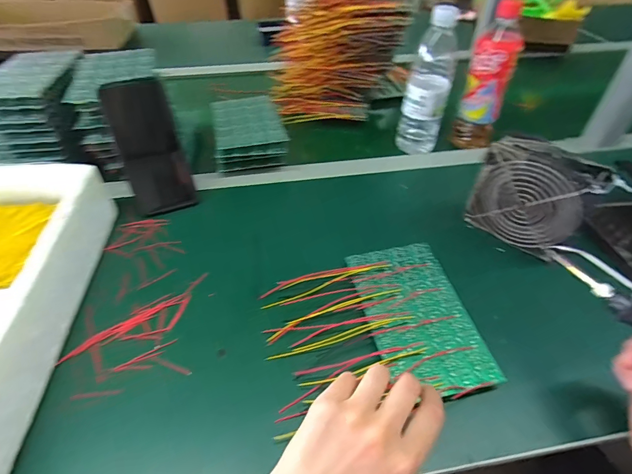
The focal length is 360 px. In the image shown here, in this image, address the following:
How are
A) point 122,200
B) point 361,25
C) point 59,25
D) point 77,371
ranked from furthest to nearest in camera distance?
point 59,25
point 361,25
point 122,200
point 77,371

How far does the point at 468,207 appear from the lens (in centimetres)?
47.8

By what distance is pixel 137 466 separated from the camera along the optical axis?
32.2 centimetres

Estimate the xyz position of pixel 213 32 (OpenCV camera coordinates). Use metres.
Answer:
(-0.514, -1.026, 1.810)

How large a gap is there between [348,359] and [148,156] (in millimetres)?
359

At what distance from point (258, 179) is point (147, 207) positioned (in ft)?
0.53

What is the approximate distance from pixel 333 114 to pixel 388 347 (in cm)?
46.4

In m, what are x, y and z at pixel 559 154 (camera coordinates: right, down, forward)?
(0.262, -0.089, 0.384)

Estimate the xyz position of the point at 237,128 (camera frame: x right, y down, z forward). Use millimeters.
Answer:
(-124, -172, 571)

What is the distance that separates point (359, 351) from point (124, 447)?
0.747ft

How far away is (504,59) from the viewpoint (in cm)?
52.0

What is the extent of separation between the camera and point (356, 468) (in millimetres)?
217

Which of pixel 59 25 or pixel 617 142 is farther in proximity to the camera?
pixel 59 25

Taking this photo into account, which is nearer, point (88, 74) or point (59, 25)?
point (88, 74)

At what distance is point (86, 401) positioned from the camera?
0.33 m

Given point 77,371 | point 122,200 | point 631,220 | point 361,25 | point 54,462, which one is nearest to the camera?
point 54,462

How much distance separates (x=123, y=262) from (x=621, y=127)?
2.552 feet

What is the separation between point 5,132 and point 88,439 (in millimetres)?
434

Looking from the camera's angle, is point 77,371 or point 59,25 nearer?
point 77,371

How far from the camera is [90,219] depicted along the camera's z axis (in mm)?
430

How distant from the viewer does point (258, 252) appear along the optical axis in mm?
461

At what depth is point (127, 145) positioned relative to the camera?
46.3 centimetres

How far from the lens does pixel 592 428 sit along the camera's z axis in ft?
1.15
